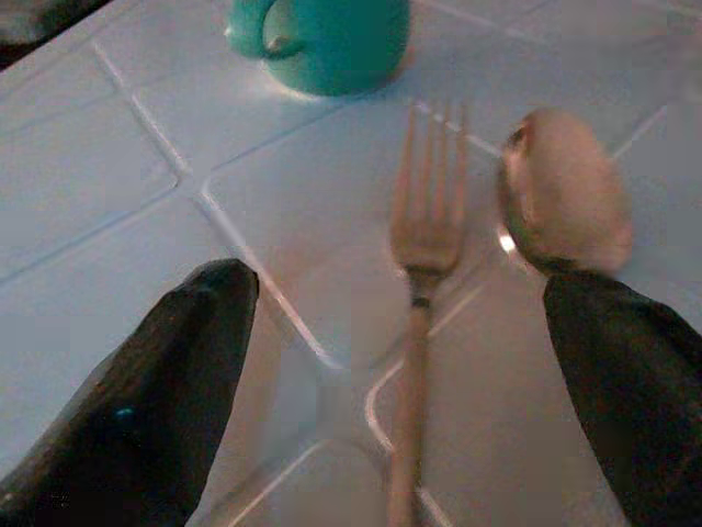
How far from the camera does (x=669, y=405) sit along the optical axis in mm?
62

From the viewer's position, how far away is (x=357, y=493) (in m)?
0.094

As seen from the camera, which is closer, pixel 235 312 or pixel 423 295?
pixel 235 312

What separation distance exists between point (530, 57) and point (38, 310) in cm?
24.6

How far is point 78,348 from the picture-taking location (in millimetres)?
121

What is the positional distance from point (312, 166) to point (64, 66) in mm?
187

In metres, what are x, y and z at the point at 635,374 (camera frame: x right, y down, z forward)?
(0.045, 0.018, 0.069)

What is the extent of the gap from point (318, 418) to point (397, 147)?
115 mm

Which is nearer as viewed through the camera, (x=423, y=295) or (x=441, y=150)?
(x=423, y=295)

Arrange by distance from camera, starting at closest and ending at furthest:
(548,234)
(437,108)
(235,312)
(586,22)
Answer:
(235,312) → (548,234) → (437,108) → (586,22)

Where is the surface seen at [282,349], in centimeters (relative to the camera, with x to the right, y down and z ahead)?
(-1.8, 2.4, 11.8)

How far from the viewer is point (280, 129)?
0.640 ft

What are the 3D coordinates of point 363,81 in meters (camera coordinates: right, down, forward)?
(0.006, -0.079, 0.198)

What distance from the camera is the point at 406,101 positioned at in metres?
0.206

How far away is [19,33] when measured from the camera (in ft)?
1.085

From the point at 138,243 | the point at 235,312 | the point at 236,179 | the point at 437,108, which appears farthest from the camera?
the point at 437,108

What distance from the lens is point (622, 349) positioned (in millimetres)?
73

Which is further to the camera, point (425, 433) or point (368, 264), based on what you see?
point (368, 264)

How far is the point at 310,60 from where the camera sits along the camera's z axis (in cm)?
18.7

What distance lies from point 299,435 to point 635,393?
6.8 cm

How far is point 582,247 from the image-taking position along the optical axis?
12.4cm

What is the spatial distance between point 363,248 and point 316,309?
1.06 inches

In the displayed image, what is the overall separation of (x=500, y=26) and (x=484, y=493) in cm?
26.2
